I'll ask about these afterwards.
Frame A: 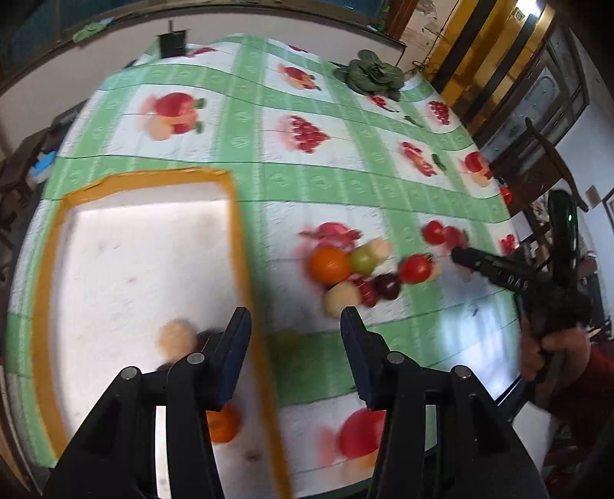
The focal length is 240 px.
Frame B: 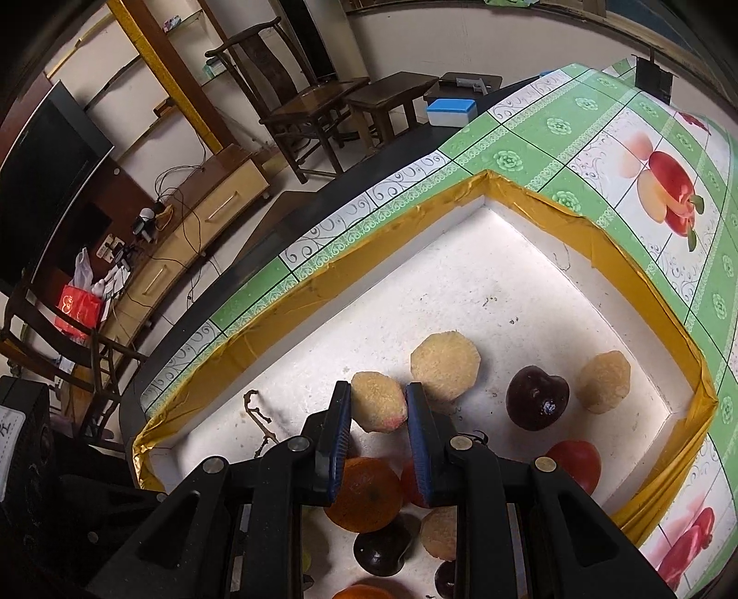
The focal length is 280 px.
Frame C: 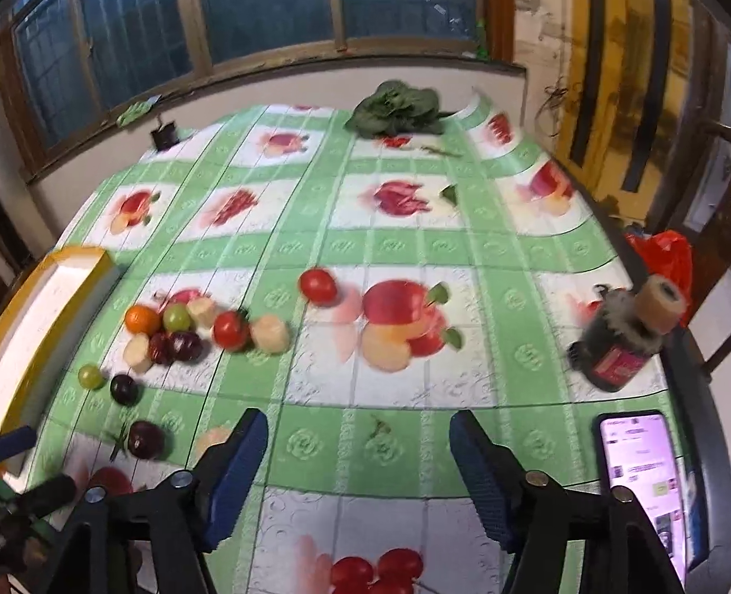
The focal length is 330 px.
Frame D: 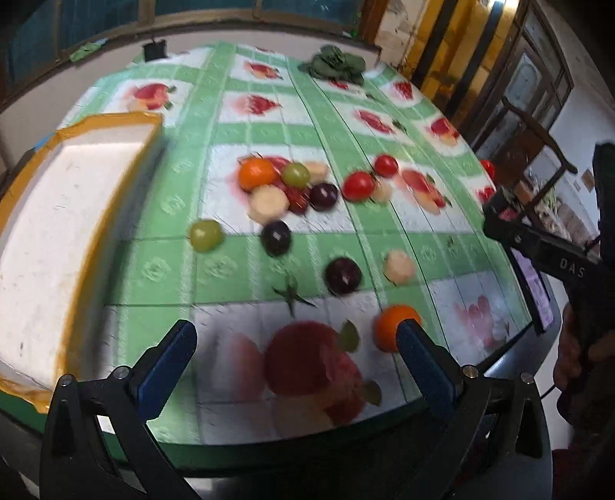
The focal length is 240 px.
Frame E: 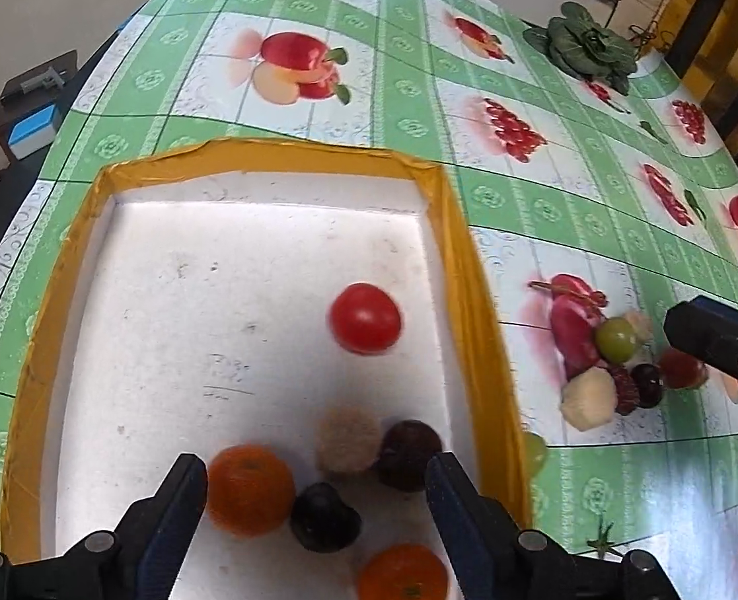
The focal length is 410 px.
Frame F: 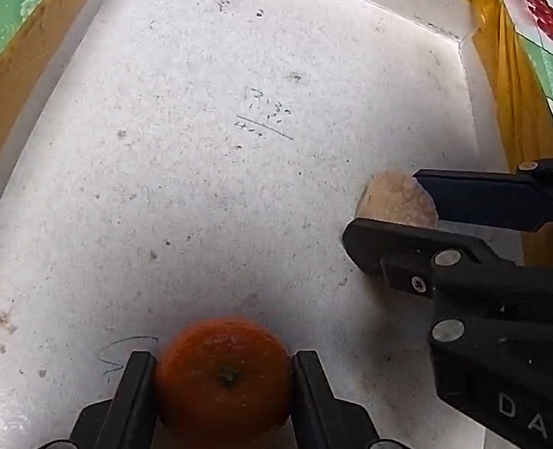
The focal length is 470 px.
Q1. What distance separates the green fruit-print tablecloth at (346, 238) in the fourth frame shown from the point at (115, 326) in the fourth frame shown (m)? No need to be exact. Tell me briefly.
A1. Approximately 0.20 meters.

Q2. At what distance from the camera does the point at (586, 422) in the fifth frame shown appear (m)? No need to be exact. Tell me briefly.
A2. 0.19 meters from the camera.

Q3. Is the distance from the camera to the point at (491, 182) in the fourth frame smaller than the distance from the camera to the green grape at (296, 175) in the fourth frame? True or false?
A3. False

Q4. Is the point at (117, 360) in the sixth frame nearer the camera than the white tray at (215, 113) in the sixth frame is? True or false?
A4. True

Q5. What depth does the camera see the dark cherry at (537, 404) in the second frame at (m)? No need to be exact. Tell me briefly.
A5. 0.10 meters or so.

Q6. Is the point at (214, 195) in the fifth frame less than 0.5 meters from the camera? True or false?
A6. True

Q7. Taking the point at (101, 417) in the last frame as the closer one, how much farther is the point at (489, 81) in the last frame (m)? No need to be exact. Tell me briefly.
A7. Estimated 0.12 meters.

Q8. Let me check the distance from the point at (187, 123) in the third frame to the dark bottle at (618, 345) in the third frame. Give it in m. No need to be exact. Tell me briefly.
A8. About 1.61 meters apart.

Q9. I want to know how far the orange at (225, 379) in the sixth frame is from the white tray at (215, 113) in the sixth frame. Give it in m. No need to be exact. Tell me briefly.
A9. Close to 0.10 meters.

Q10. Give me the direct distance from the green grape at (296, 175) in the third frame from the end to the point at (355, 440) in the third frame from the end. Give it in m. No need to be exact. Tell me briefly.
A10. Around 0.22 meters.

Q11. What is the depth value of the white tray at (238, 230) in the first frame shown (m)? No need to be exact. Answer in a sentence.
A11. It's 0.17 meters away.

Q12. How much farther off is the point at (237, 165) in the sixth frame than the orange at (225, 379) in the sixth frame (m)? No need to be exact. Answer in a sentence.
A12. The point at (237, 165) in the sixth frame sits 0.06 meters further back.

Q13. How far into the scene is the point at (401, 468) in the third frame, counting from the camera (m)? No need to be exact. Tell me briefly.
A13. Around 0.17 meters.

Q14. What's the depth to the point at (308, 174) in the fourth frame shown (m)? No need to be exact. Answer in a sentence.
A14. That's 0.22 meters.

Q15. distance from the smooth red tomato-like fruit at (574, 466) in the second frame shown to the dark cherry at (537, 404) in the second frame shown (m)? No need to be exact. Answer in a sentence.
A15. I get 0.03 meters.

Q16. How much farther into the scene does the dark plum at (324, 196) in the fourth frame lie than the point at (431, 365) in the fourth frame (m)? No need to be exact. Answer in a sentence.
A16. The dark plum at (324, 196) in the fourth frame is 0.14 meters farther back.

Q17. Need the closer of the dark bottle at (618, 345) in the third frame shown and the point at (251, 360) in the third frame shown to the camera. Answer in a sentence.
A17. Pretty sure it's the dark bottle at (618, 345) in the third frame shown.

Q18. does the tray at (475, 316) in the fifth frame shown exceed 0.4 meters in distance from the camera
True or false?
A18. False

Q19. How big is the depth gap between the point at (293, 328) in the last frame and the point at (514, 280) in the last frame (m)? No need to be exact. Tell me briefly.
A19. Just about 0.05 meters.

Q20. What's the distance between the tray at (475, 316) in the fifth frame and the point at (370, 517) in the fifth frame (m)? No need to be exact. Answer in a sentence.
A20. It's about 0.10 meters.

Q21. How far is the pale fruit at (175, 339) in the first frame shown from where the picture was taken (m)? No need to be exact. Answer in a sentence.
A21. It's 0.15 meters away.

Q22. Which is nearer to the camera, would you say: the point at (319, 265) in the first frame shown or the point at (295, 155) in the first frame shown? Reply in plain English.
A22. The point at (319, 265) in the first frame shown, it seems.

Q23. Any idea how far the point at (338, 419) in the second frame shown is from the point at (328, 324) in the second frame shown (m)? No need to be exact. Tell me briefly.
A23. Close to 0.08 meters.

